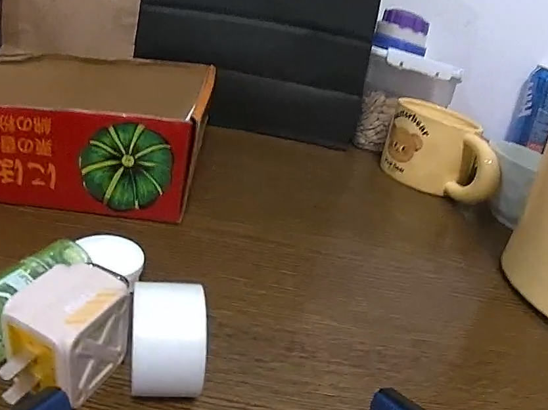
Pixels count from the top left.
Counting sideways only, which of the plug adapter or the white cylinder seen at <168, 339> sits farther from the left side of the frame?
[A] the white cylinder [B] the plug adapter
A
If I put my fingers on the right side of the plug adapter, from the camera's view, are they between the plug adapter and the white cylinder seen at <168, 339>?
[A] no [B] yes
B
